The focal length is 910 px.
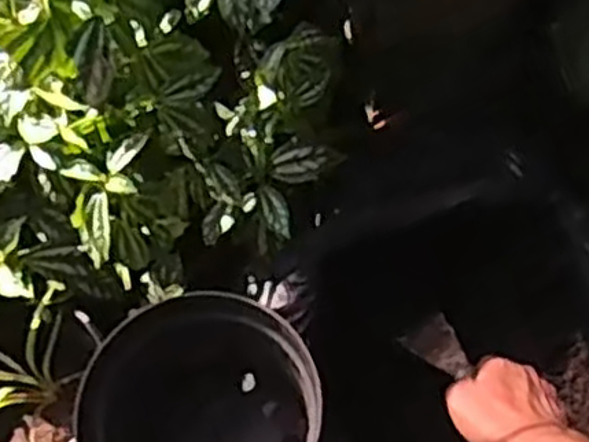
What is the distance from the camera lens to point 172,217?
69.2 centimetres

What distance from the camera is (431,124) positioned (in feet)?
2.69

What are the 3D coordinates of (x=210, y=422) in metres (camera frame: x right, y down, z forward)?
(-0.058, 0.140, 0.624)

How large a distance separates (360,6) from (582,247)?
11.18 inches

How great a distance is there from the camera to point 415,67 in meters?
0.81

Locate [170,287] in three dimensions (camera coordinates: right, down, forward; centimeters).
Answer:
(-9.8, 5.4, 73.1)

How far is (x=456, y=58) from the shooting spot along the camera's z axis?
782mm

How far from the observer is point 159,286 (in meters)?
0.73

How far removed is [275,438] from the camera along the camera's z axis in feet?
2.06

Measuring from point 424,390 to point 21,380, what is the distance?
1.086 ft

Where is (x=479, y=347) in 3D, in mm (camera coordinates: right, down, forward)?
(160, 110, 774)

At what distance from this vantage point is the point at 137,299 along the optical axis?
745mm

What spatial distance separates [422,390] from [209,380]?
0.21 metres

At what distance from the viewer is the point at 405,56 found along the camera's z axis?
811mm

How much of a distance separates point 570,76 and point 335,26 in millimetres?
212

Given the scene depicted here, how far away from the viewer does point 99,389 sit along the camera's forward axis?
0.56 meters
